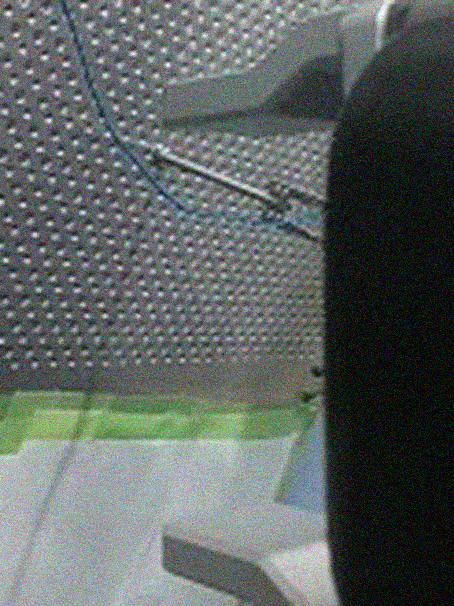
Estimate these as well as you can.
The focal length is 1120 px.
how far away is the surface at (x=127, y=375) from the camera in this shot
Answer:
Roughly 928 mm.
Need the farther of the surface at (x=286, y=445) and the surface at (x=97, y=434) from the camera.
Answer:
The surface at (x=286, y=445).
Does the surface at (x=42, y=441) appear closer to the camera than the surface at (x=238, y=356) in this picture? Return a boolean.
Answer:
True
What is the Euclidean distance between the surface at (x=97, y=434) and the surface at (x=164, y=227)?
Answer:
Roughly 182 mm.
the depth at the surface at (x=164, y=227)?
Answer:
Roughly 890 mm.
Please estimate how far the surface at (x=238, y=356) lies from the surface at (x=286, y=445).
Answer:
Roughly 186 mm.
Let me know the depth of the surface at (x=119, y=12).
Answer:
Roughly 763 mm.
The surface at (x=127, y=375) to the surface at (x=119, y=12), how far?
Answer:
Roughly 307 mm.
